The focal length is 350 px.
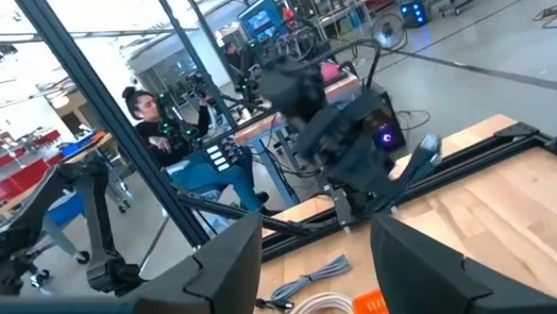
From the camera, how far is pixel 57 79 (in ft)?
15.368

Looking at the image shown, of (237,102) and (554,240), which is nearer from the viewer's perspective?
(554,240)

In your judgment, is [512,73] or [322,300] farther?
[512,73]

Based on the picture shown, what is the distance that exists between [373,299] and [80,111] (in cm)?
527.3

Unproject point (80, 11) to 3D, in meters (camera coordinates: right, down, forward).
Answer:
(-2.411, -1.771, 4.301)

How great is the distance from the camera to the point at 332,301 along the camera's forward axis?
22.44 inches

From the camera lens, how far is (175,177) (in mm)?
2363

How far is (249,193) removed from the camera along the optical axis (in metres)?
2.420

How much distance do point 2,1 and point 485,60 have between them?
16.266 feet

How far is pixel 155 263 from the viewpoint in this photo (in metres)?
3.067

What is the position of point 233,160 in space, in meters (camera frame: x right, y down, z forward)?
(-0.281, 0.021, 2.173)

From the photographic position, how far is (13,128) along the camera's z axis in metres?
4.427

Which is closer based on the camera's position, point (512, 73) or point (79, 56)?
point (79, 56)

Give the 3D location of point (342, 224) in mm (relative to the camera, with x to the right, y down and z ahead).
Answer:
(138, 143, 733)

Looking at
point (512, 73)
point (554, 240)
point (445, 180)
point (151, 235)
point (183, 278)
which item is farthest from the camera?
point (151, 235)

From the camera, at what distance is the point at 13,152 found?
4.320 metres

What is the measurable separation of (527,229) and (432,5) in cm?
572.4

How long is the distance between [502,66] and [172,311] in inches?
152.44

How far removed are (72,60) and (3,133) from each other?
15.819 feet

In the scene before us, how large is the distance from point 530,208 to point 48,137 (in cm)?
531.0

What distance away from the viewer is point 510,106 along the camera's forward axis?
2.521 meters

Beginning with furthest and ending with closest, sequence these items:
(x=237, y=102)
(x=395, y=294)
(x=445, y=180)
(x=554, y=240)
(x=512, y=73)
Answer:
(x=512, y=73) > (x=237, y=102) > (x=445, y=180) > (x=554, y=240) > (x=395, y=294)

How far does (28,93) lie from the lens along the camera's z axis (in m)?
4.524
